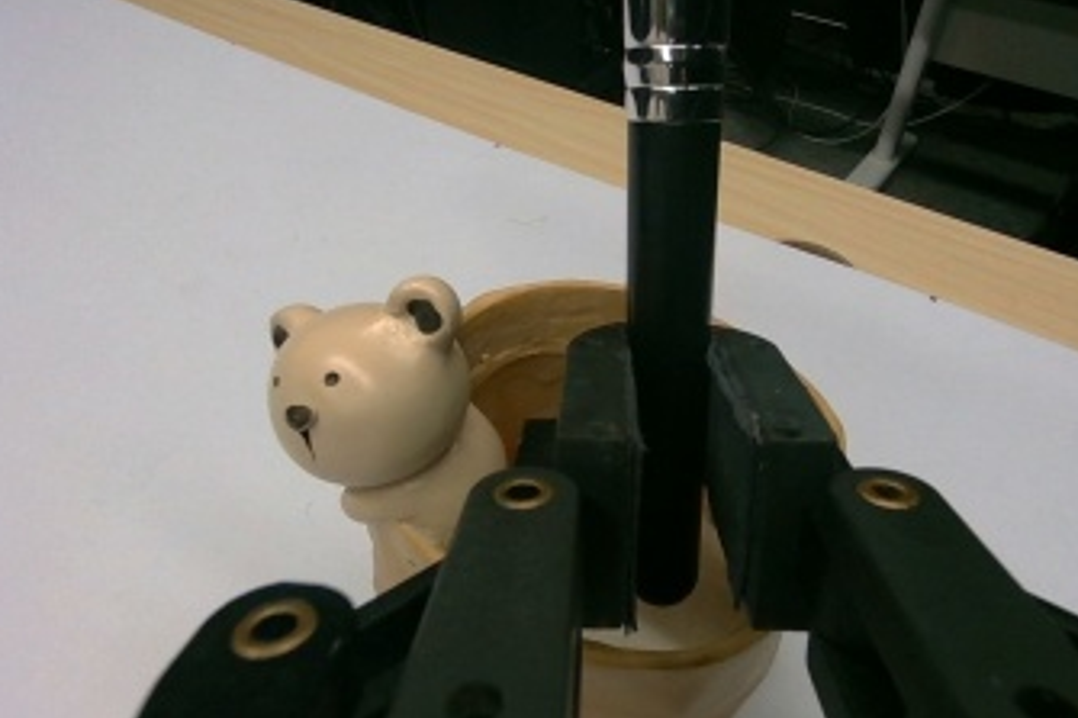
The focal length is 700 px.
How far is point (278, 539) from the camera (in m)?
0.180
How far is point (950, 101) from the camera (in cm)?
160.9
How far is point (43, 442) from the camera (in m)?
0.200
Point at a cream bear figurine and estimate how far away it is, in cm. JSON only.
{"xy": [378, 423], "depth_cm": 8.8}
